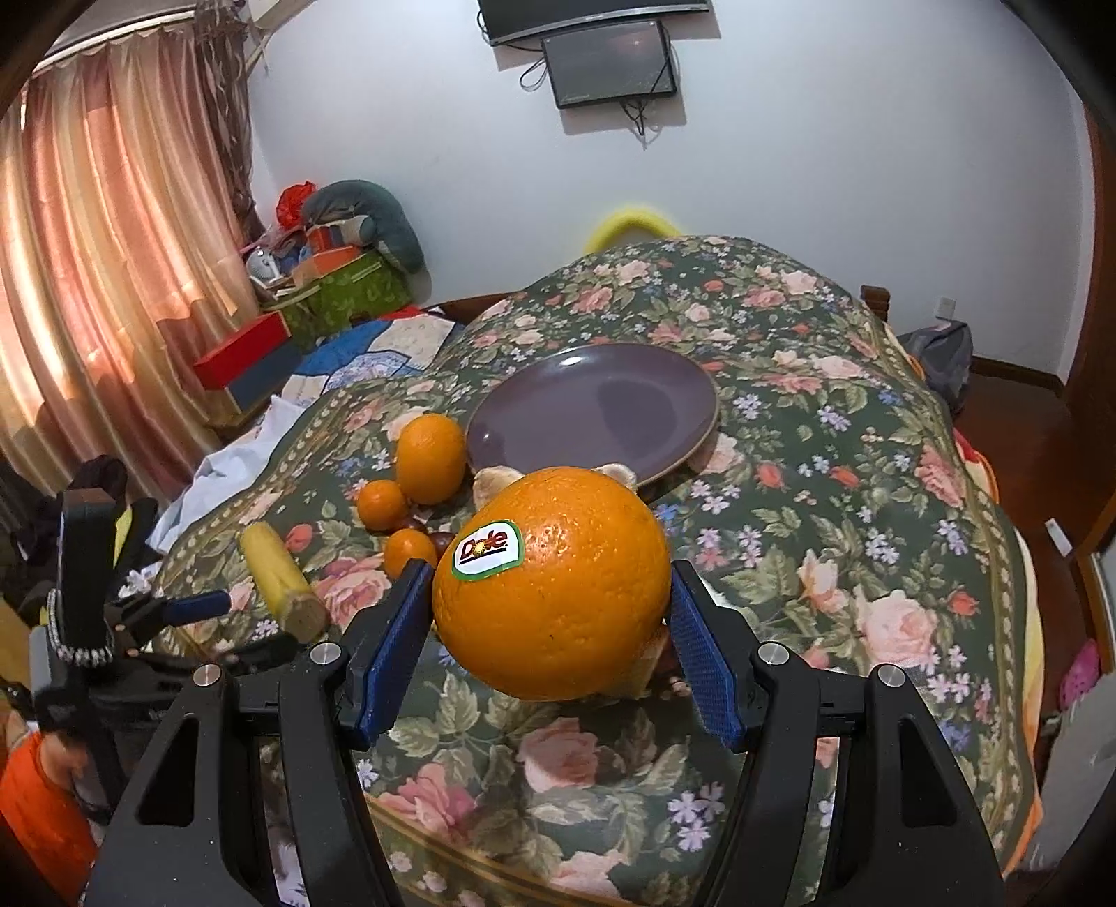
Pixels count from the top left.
**The big orange at (578,579) — depth, in centimetres?**
9.0 centimetres

**Before I pick it up, is the big orange at (578,579) wider than 4 centimetres? Write 1 for yes and 0 for no.**
1

**how far apart the floral tablecloth at (801,558) and the quilted bed at (363,356)
In centimetres, please.**
106.1 centimetres

**what is distance of the quilted bed at (363,356) to the camera
In centimetres, please.**
101.1 centimetres

**Distance from the purple plate at (593,412) to the big orange at (578,579), in centimetres?**
26.3 centimetres

